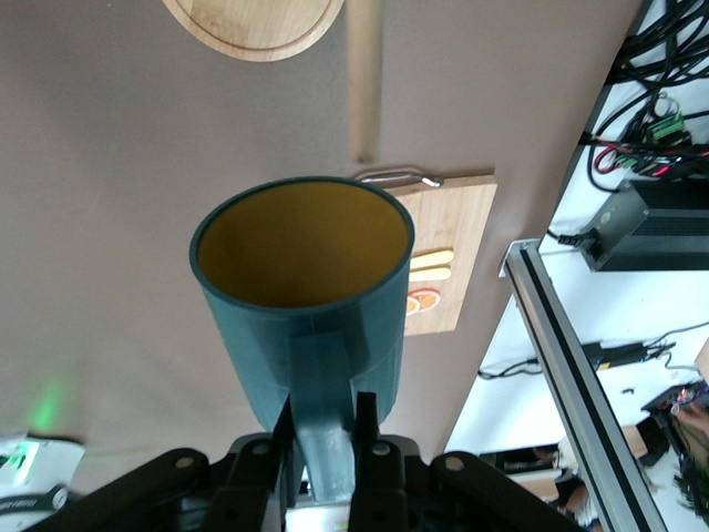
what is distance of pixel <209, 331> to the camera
approximately 67.3 cm

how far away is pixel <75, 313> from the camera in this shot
approximately 59.4 cm

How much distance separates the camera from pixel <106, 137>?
approximately 38.7 cm

